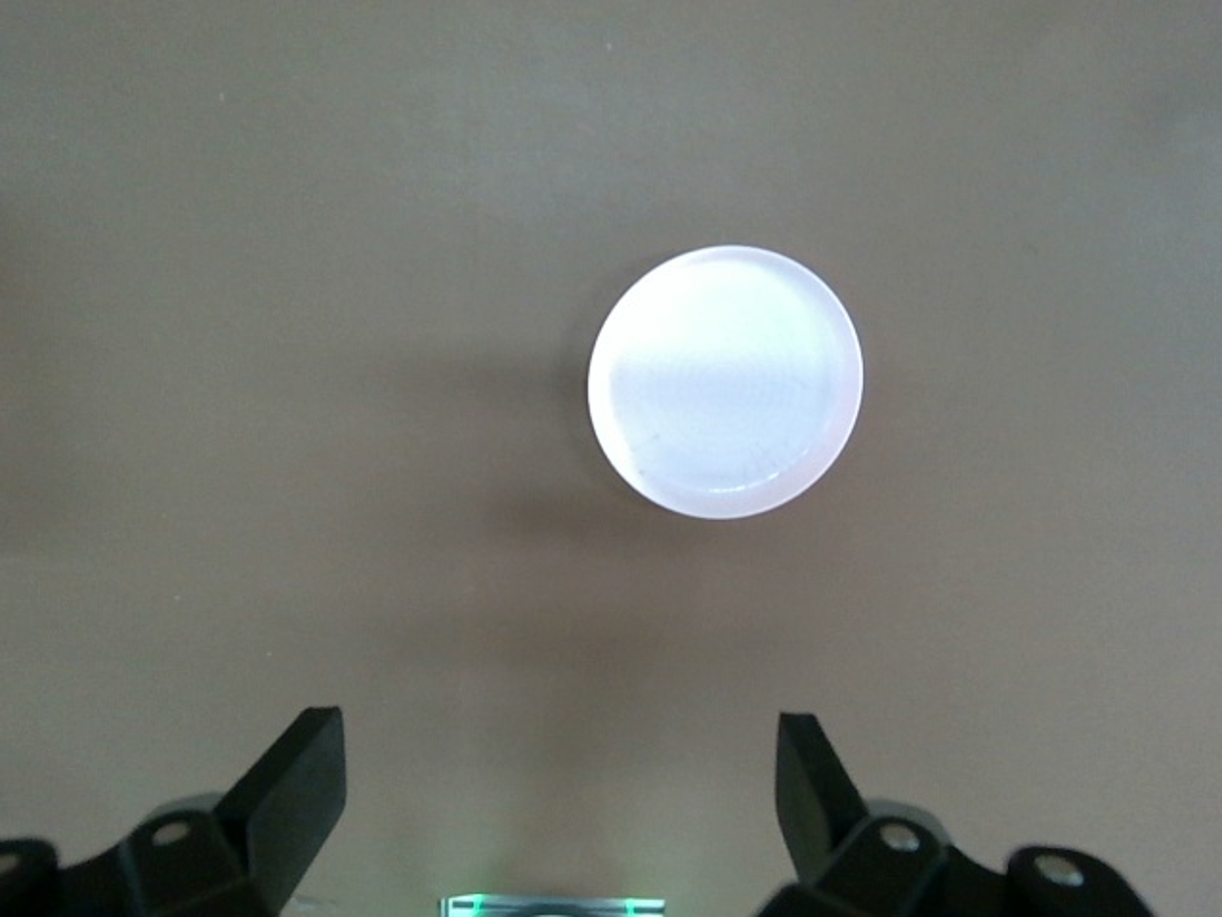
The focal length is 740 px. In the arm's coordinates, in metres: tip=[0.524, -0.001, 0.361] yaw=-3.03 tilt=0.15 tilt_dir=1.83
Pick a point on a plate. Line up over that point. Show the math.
Plate: pixel (728, 354)
Spot straight below the gripper: (583, 411)
Error right in the image ≈ 0.100 m
Error up in the image ≈ 0.039 m
Image right, in the arm's axes = (cos(yaw), sin(yaw)) = (cos(-3.03), sin(-3.03)) = (-0.994, -0.111)
Image up, in the arm's axes = (-sin(yaw), cos(yaw)) = (0.111, -0.994)
Move = error right × image right + error up × image up = 0.100 × (-0.994, -0.111) + 0.039 × (0.111, -0.994) = (-0.095, -0.050) m
New position = tip + move = (0.524, -0.001) + (-0.095, -0.050) = (0.429, -0.051) m
Distance to move = √((-0.095)² + (-0.050)²) = 0.107 m
Lined up before moving (within 0.02 m)? 0.107 ≥ 0.02, so no
